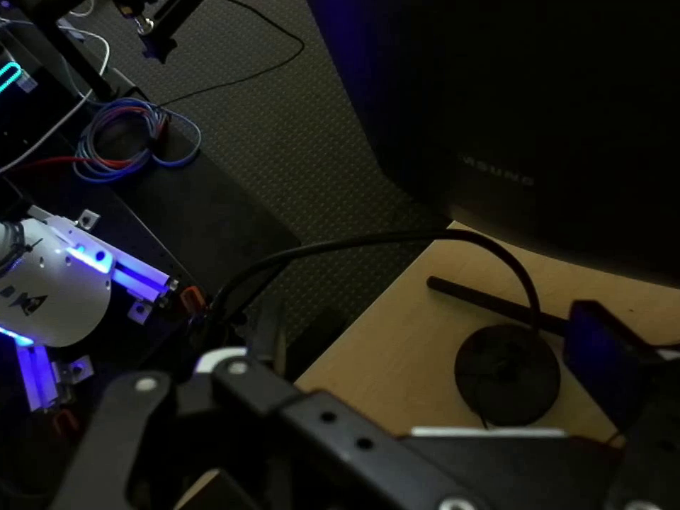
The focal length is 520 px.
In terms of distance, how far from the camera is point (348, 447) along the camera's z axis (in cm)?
8.3

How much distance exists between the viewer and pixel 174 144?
90.3 centimetres

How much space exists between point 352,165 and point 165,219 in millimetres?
953

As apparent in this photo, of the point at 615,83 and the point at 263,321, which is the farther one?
the point at 615,83

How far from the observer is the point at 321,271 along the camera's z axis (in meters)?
1.569

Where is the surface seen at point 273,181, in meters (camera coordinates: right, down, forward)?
(-0.226, -0.247, 1.744)

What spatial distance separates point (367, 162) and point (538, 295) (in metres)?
1.110

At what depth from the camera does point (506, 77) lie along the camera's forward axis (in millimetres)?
293

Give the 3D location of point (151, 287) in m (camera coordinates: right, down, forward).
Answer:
(-0.275, 0.048, 0.751)

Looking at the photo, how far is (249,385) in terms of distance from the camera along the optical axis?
0.353ft

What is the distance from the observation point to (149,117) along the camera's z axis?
917 millimetres

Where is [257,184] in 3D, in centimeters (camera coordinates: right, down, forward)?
(-27.9, -23.8, 174.8)

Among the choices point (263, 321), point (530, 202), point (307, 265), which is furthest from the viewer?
point (307, 265)

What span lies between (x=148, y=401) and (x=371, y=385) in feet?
1.928

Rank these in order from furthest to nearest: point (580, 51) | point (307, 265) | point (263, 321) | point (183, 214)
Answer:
point (307, 265) → point (183, 214) → point (580, 51) → point (263, 321)

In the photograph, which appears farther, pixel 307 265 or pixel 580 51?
pixel 307 265

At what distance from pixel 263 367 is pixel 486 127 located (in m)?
0.275

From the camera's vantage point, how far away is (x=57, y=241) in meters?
0.709

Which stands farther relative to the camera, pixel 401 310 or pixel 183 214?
pixel 183 214

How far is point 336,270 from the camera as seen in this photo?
61.49 inches

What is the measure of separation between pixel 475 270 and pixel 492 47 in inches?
17.74

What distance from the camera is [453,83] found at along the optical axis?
1.039 feet

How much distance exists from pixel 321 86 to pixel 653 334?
1.489m
